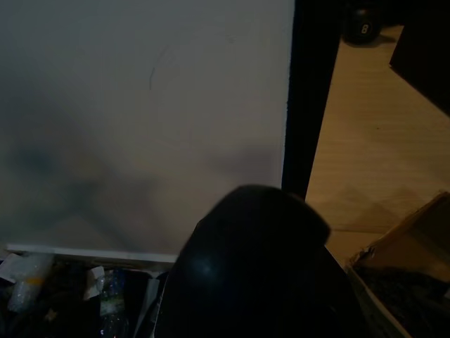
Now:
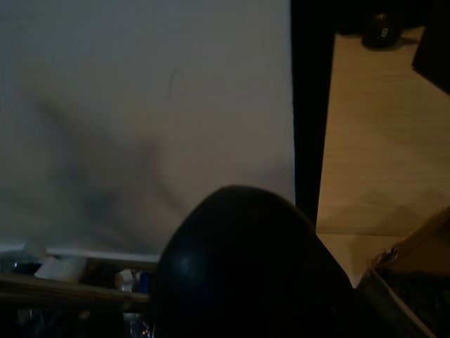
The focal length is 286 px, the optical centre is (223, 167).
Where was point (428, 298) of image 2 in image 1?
[400, 293]
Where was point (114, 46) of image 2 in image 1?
[82, 26]
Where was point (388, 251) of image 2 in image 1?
[366, 249]
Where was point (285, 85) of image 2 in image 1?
[278, 81]
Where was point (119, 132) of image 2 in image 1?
[89, 126]
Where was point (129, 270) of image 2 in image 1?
[101, 267]
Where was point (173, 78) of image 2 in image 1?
[152, 68]
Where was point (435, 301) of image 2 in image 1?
[406, 296]
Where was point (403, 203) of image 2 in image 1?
[378, 200]
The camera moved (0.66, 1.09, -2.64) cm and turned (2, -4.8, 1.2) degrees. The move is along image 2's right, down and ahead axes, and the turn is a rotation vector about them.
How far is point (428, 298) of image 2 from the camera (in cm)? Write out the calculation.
Same point in image 1: (400, 293)
Lens distortion: small
With the camera's turn undone = (400, 293) rotated by (-2, 4.8, -1.2) degrees = (441, 309)
Shift in x = 441 - 428 = 13 px
Pixels from centre = 441 - 223 = 218 px
Depth = (focal length × move right - pixels from centre × move ahead) / shift = (286 × 0.66 - 218 × (-2.64)) / 13 = (188.76 - (-575.52)) / 13 = 764.28 / 13 = 58.8 cm
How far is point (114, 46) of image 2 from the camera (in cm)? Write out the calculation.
Same point in image 1: (82, 26)
Lens distortion: small
With the camera's turn undone = (82, 26) rotated by (-2, 4.8, -1.2) degrees = (110, 46)
Shift in x = 110 - 114 = -4 px, too small to triangulate
Depth by eye ≈ 24.0 cm
